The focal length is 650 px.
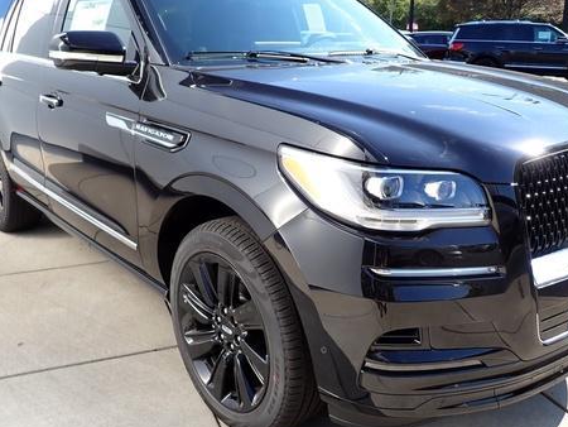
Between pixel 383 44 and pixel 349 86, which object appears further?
pixel 383 44

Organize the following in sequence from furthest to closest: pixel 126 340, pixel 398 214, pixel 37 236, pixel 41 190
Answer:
pixel 37 236
pixel 41 190
pixel 126 340
pixel 398 214

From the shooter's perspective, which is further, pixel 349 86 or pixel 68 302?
pixel 68 302

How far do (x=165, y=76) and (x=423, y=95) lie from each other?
1.08 metres

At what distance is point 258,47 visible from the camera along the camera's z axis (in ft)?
10.2

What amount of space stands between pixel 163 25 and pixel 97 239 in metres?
1.17

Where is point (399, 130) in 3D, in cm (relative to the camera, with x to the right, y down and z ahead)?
(37, -26, 204)

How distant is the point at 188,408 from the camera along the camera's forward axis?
278cm

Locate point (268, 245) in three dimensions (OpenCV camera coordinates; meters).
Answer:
(-0.05, 0.11, 2.14)

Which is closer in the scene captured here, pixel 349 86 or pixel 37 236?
pixel 349 86

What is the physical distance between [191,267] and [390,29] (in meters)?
2.21

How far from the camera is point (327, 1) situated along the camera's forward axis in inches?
149

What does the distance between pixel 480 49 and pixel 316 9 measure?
1727 centimetres

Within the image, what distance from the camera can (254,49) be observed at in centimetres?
309

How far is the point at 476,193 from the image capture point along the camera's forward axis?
6.34 ft

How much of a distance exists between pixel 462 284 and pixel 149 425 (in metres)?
1.47

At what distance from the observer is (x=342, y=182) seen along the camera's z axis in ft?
6.45

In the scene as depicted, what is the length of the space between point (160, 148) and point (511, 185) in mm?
1403

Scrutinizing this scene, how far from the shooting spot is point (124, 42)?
301 centimetres

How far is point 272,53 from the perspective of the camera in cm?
307

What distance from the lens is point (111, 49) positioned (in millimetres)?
2840

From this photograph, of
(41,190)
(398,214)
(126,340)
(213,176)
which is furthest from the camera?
(41,190)

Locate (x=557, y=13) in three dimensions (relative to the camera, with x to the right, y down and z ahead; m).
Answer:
(16.20, -11.86, 37.63)
